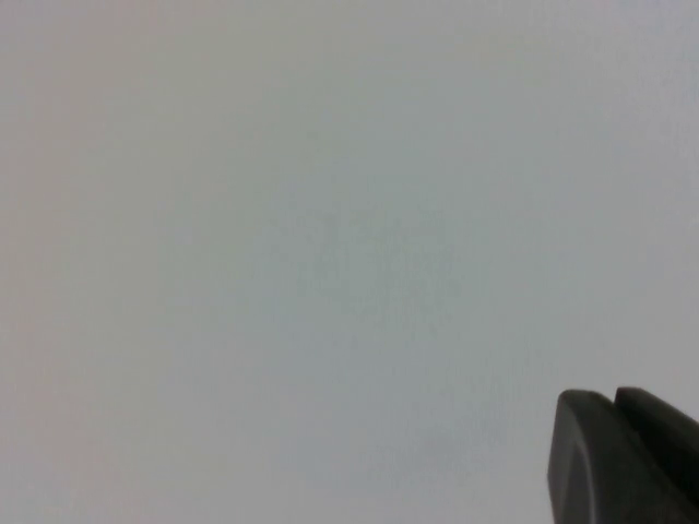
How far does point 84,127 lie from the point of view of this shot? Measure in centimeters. 29.9 centimeters.
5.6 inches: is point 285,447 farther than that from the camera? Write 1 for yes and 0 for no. 1
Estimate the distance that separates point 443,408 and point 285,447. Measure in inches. 2.8 inches.
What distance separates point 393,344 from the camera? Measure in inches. 11.5 inches.
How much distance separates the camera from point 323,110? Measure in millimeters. 293 millimeters.
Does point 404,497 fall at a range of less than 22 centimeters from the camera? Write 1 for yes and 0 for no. 0
